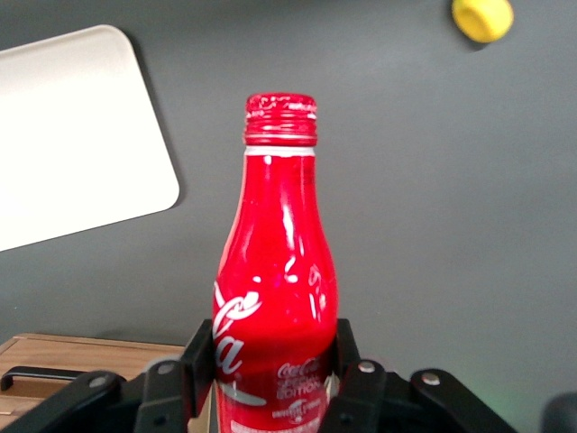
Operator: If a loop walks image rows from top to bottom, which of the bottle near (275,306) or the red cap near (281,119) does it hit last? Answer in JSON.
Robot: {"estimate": "the bottle"}
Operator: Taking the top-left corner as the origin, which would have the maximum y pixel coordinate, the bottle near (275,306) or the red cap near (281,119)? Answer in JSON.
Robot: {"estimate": "the bottle"}
